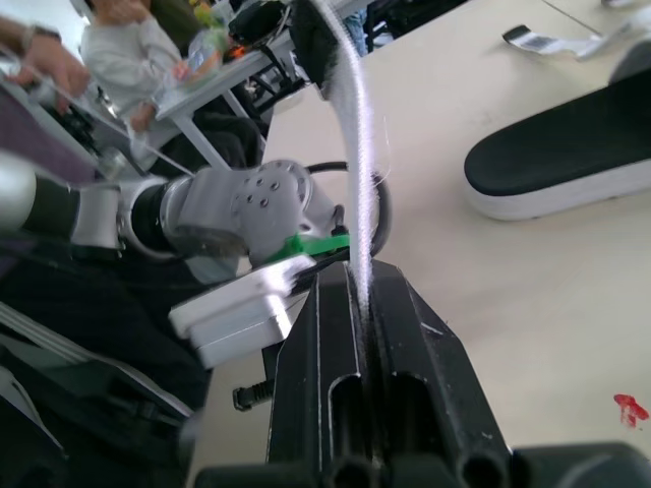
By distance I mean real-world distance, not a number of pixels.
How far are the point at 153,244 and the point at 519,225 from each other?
270 mm

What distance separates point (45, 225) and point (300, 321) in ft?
1.018

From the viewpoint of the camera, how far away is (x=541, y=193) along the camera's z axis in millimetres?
254

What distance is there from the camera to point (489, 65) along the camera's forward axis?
1.433ft

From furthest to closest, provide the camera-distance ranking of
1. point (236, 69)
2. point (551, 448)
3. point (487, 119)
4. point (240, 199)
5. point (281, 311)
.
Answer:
1. point (236, 69)
2. point (487, 119)
3. point (240, 199)
4. point (281, 311)
5. point (551, 448)

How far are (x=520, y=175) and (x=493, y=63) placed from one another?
0.236m

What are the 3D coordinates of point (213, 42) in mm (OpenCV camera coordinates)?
(-359, -647, 1246)

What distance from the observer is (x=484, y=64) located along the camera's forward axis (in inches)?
17.49

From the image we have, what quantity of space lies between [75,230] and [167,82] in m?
1.150

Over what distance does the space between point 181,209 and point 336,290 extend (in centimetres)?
22.5

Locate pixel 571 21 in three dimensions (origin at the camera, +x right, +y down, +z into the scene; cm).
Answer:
(25.9, -23.9, 41.6)

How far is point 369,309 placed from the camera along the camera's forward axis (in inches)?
2.91

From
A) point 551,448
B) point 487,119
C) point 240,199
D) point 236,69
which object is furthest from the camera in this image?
point 236,69

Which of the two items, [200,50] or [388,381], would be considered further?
[200,50]

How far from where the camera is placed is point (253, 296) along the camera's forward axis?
0.139m

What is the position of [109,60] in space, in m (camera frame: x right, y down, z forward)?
(-0.717, -0.616, 1.298)

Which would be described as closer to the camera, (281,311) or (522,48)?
(281,311)

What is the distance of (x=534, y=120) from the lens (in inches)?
11.71

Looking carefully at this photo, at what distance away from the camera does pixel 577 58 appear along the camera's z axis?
36.9 centimetres

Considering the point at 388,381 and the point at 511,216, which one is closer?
the point at 388,381

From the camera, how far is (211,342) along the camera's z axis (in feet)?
0.474

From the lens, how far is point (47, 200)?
0.296m

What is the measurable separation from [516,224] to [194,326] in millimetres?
231
